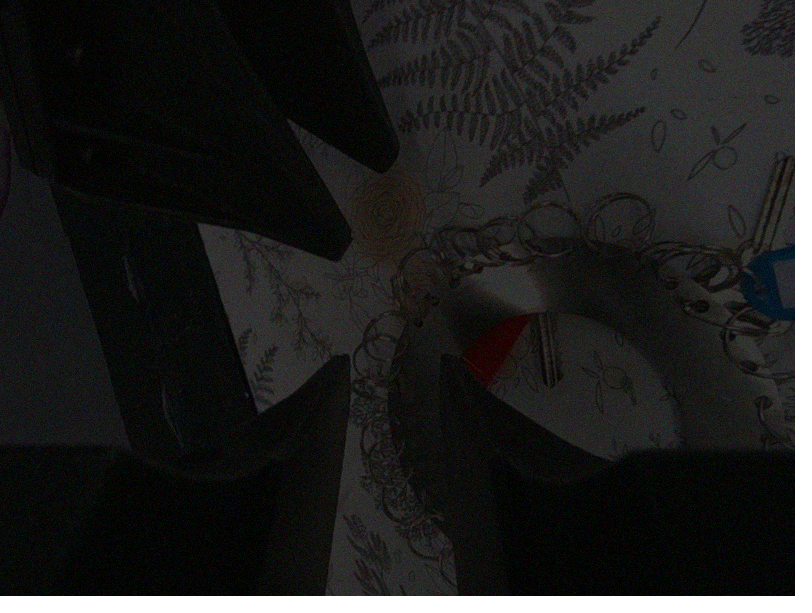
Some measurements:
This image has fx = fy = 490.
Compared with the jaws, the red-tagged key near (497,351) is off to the right.
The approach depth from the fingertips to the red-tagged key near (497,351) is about 1.0 inches.
